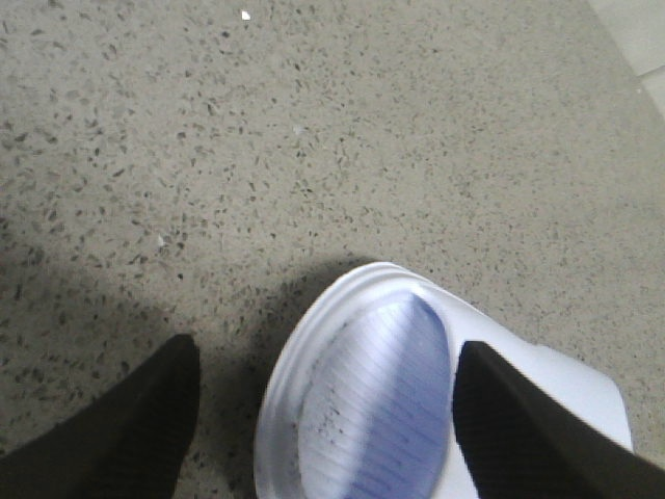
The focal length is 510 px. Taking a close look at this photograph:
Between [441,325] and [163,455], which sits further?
[441,325]

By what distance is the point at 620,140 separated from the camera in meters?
0.375

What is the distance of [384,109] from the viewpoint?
0.220 m

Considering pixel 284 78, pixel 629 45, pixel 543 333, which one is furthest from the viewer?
pixel 629 45

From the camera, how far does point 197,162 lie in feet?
0.526

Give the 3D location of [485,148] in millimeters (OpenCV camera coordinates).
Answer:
(78, -41, 263)

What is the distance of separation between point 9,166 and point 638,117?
0.429 metres

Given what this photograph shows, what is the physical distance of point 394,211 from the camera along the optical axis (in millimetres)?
212

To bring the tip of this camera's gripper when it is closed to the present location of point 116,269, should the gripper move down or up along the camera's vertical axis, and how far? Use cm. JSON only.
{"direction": "up", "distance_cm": 2.2}

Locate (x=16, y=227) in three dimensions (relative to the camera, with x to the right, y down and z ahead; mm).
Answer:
(-78, 0, 127)

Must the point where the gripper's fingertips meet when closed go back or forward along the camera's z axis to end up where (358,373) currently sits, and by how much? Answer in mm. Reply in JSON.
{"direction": "forward", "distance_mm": 44}

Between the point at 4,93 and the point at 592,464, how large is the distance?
148mm

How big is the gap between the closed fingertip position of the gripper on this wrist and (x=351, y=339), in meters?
0.040

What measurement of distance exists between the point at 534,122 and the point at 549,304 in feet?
0.345

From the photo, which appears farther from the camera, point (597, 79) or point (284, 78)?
point (597, 79)

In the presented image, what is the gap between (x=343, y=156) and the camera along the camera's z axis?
0.199 metres

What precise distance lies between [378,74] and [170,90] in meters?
0.097

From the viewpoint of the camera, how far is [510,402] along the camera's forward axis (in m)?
0.087

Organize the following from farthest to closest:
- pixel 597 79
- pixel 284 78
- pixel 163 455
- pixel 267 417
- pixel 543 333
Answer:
pixel 597 79, pixel 543 333, pixel 284 78, pixel 267 417, pixel 163 455

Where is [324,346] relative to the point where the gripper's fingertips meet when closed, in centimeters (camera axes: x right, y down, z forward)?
(-0.2, -0.1, 2.3)

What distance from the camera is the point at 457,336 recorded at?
0.166 metres

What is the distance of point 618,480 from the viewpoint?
0.217 ft

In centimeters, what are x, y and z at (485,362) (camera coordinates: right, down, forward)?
(3.0, 2.6, 10.1)

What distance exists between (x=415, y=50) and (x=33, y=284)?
186 millimetres

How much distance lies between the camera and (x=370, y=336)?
0.538 ft

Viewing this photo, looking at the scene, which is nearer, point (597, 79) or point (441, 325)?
point (441, 325)

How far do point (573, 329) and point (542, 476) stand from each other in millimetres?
235
